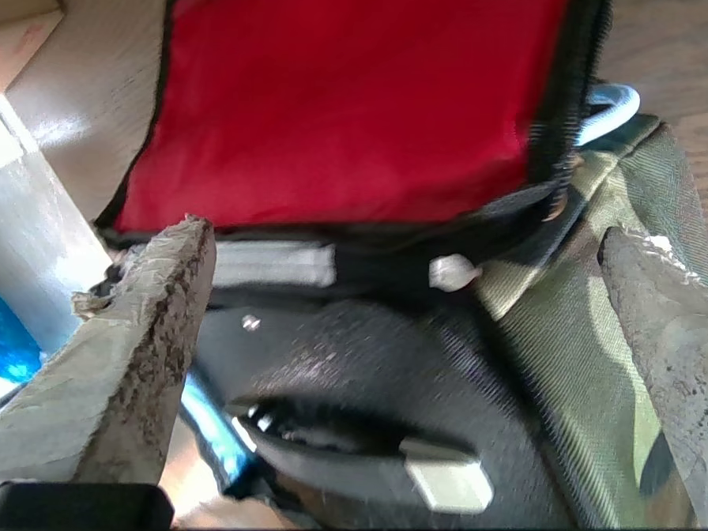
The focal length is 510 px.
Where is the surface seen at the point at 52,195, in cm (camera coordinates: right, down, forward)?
(-42.8, -9.9, 73.4)

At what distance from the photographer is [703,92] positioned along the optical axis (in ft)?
0.72

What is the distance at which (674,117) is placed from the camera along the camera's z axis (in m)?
0.23

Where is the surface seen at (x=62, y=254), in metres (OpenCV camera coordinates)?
(-0.478, -0.017, 0.846)

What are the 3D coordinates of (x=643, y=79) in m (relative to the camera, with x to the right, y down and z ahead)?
(0.134, -0.086, 0.231)

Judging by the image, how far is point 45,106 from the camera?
1.965 feet

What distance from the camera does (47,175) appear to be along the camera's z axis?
2.333ft

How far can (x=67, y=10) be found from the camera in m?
0.47

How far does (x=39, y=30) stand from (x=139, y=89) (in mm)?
129

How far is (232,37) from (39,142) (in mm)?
479

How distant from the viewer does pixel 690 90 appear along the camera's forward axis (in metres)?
0.22

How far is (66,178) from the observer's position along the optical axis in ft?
2.21

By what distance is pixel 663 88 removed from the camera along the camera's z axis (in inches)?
9.01

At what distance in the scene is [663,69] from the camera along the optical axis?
22.5 cm
